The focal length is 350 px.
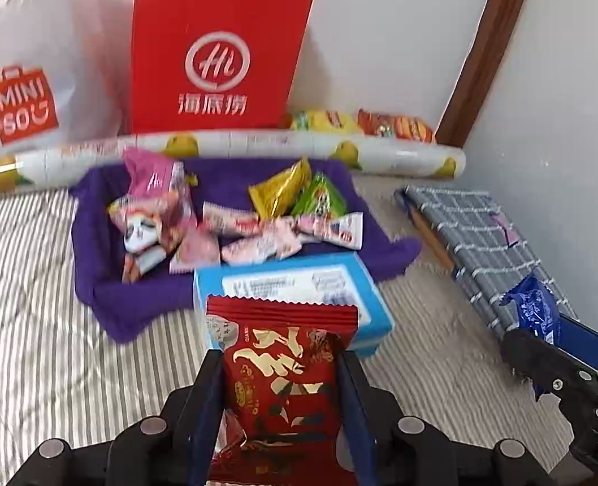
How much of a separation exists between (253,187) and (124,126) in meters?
0.23

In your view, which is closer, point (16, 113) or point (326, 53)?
point (16, 113)

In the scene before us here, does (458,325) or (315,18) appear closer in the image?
(458,325)

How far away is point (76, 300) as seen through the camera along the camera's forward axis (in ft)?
0.92

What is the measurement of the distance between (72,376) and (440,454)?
0.28 m

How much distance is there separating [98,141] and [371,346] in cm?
39.6

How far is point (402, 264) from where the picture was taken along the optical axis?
389 mm

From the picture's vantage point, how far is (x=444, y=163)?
0.62 metres

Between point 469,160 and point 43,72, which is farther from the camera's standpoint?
point 469,160

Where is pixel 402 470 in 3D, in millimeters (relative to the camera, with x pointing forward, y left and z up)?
(63, -24, -50)

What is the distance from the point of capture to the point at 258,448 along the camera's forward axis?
9.3cm

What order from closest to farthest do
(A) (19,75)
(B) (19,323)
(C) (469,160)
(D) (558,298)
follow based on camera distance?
1. (B) (19,323)
2. (A) (19,75)
3. (D) (558,298)
4. (C) (469,160)

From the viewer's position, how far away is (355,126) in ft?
2.04

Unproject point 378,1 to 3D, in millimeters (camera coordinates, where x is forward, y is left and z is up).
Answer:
(516, -152, 448)

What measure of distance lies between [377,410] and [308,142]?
45.1 centimetres

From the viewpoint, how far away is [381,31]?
1.853ft

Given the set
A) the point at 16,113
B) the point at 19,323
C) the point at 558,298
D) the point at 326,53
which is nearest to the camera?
the point at 19,323

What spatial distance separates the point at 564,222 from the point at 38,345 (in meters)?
0.84

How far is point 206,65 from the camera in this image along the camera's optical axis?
398 millimetres

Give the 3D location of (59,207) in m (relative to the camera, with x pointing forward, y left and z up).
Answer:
(0.361, 0.300, 0.052)

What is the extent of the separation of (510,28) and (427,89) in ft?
0.88

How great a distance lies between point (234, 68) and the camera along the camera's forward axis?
1.362 feet

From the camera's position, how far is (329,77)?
1.989 feet
